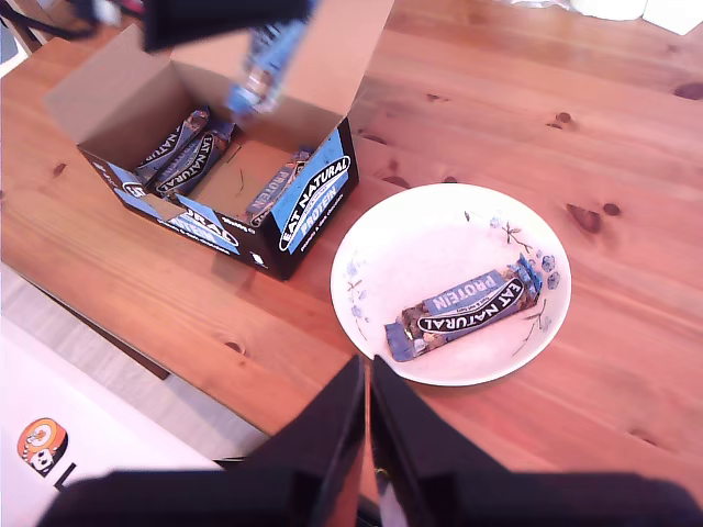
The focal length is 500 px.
what depth is the spot at (90,40) at
Use a full sentence.

The spot at (90,40) lies at roughly 76.4 centimeters from the camera.

Depth check: is the spot at (237,382) in front of the spot at (591,166) from the camera's point of view? Answer yes or no.

Yes

Estimate the distance from the camera to the spot at (640,223). Use a full sentence.

The picture puts the spot at (640,223) at a depth of 45.3 centimeters.

dist the spot at (404,208) to the spot at (349,302)? Use a full sentence.

The distance separating the spot at (404,208) and the spot at (349,302) is roughly 10.7 centimeters.

From where this photo was taken, how far away is the spot at (404,208)? Use a full sentence.

From the viewpoint of this photo, the spot at (404,208) is 46.2 centimeters away.

Judging from the image, how far is the spot at (30,493) from the spot at (640,223)? Use a full sentence.

The spot at (30,493) and the spot at (640,223) sit about 55.3 centimeters from each other.

What is the distance between the camera and the spot at (30,493)? Use a full sentence.

The picture puts the spot at (30,493) at a depth of 37.7 centimeters.

